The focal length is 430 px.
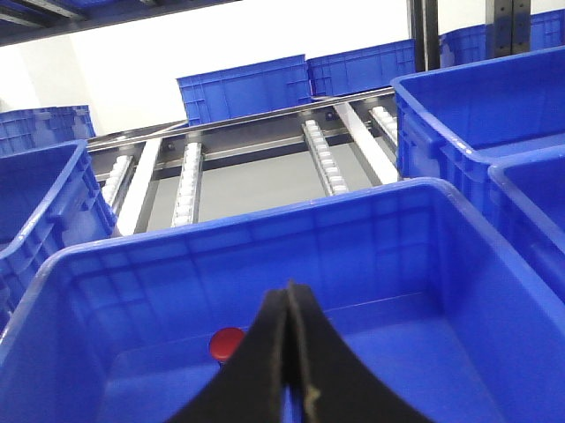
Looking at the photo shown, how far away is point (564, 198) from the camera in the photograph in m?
0.491

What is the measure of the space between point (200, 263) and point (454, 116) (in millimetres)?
558

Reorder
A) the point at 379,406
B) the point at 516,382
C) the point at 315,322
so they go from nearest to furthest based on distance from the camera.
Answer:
the point at 379,406, the point at 315,322, the point at 516,382

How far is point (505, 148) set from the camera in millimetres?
817

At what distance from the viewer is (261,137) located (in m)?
1.128

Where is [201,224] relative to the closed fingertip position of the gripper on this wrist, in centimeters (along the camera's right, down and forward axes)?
(-8.7, -0.7, 35.2)

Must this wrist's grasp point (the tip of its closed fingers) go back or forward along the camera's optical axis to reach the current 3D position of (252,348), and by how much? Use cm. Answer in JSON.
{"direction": "back", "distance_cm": 3.3}

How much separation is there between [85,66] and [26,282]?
5.897 feet

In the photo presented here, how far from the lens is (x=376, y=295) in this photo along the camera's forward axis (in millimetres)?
538

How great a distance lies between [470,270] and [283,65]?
1184 millimetres

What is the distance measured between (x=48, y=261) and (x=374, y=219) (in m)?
0.347

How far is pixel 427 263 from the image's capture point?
515mm

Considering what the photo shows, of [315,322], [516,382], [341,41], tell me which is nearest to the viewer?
[315,322]

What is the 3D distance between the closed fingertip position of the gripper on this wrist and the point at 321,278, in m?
0.403

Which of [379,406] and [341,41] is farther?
[341,41]

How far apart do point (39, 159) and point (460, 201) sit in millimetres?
666

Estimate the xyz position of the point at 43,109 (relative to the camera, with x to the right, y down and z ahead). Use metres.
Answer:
(-0.848, -0.330, 1.576)

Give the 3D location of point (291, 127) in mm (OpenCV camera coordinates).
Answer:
(31, -192, 1126)

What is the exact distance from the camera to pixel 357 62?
5.996ft

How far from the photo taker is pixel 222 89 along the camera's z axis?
1468 millimetres

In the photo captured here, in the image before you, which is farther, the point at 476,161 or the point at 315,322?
the point at 476,161

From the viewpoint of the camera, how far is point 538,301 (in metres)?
0.311

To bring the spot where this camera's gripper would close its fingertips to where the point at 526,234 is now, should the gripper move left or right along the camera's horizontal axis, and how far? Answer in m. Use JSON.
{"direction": "right", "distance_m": 0.226}

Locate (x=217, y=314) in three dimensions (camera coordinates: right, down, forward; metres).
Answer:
(-0.075, 0.136, 0.524)

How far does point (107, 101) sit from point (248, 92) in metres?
0.956

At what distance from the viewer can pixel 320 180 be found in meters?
0.895

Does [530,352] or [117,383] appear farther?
[117,383]
